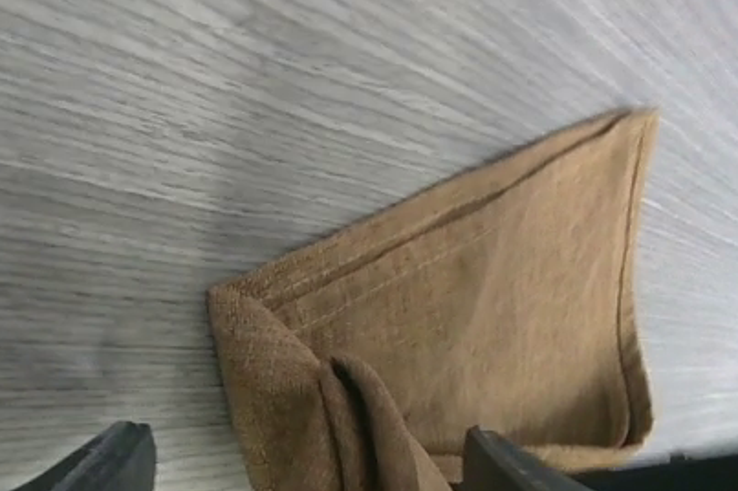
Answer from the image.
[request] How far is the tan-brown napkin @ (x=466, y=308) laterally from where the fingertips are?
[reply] 0.050 metres right, more or less.
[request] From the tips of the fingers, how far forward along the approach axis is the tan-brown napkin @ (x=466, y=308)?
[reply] About 0.080 metres.
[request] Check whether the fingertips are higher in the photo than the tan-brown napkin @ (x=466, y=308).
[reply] No.
